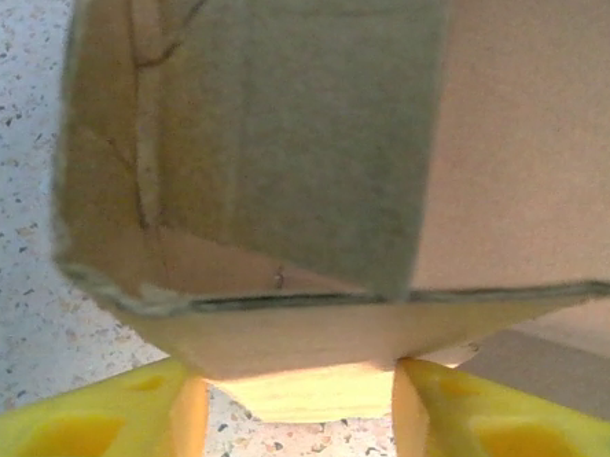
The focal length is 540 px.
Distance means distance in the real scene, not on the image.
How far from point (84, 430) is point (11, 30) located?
0.631 ft

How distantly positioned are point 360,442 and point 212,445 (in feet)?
0.14

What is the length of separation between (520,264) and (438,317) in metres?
0.13

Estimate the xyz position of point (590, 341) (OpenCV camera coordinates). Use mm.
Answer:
(94, 37, 180)

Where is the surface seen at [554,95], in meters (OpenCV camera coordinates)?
(0.093, -0.050, 0.199)

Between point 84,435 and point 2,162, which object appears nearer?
point 84,435

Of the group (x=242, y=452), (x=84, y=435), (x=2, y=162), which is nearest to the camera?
(x=84, y=435)

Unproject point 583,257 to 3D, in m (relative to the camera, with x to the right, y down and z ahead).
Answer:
(0.096, 0.010, 0.187)

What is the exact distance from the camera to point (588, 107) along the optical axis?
19.9 centimetres

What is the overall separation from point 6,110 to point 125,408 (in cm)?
16.3

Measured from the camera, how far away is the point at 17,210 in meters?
0.18

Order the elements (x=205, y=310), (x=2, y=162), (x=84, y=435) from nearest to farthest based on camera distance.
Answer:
(x=205, y=310) → (x=84, y=435) → (x=2, y=162)

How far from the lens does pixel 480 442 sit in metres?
0.07

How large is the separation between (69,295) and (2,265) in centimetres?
2.5

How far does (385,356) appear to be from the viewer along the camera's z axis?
86mm

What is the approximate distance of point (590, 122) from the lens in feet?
0.65

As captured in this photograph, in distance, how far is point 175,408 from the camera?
0.07 meters

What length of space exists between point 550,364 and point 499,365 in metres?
0.02

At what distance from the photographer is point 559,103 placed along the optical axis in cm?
19.8

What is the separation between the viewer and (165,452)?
7.1 cm

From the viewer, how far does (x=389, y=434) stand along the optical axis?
165 millimetres

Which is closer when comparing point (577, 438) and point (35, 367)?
point (577, 438)
